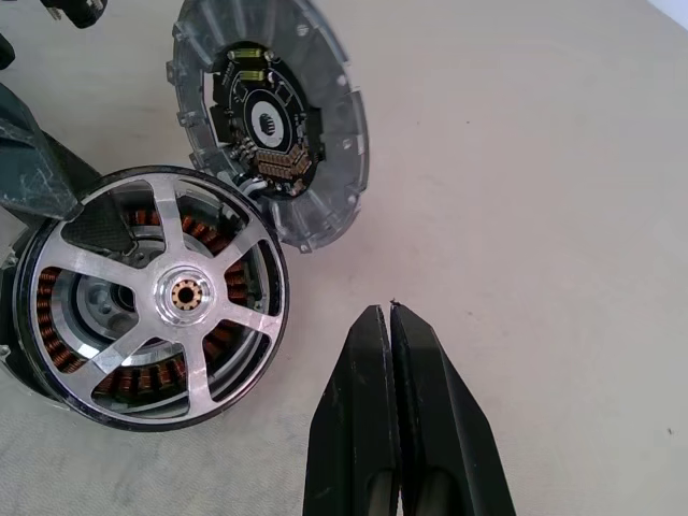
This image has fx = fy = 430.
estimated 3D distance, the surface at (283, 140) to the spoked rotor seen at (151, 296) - 67 millimeters
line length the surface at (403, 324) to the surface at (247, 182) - 98 millimeters
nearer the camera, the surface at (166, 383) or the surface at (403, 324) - The surface at (403, 324)
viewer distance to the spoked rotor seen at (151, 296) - 136 millimeters
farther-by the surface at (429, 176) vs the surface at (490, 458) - 190 millimeters
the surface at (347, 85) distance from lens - 112 millimeters
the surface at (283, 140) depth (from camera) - 144 millimeters
